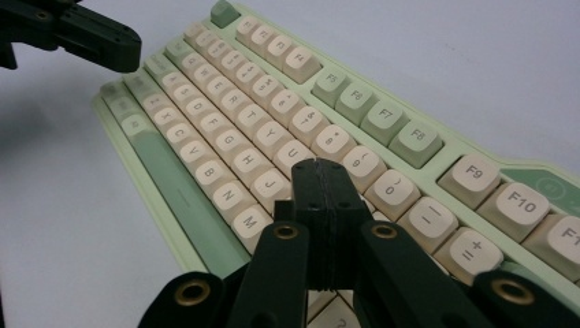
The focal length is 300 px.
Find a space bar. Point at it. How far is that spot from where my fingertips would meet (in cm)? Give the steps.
Where the fingertips would meet: at (313, 181), depth ≈ 11.2 cm
Space bar: at (222, 252), depth ≈ 13.3 cm
Forward = object depth - fingertip depth = 13.3 - 11.2 = 2.1 cm
Right of the fingertips ≈ -3.9 cm
Down from the fingertips ≈ 3.3 cm
Straight-line distance = √(forward² + right² + down²) = √(2.1² + (-3.9)² + 3.3²) = 5.5 cm
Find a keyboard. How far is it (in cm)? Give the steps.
Position in the image: (238, 104)
Edges: (104, 127), (571, 175)
Size in pixels = √((571 - 104)² + (175 - 127)²) = 469 px
Real size ≈ 25.6 cm
Depth = focal length × real size / size in pixels = 300 × 25.6 / 469 = 16.4 cm
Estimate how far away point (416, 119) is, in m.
0.141
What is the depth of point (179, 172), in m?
0.162
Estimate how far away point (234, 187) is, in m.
0.149
